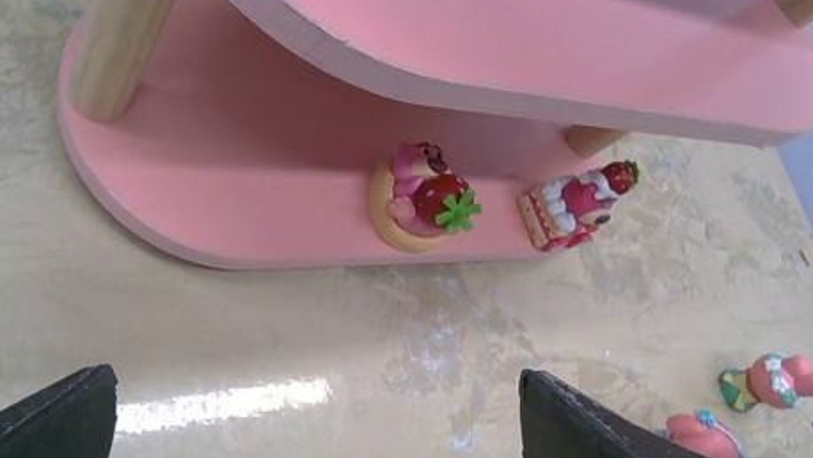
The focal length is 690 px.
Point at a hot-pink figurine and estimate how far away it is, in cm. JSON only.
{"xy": [698, 430], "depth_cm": 45.3}
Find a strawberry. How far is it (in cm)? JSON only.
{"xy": [622, 173], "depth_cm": 42.4}
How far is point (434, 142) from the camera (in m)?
0.455
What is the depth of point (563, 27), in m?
0.270
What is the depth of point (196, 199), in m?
0.352
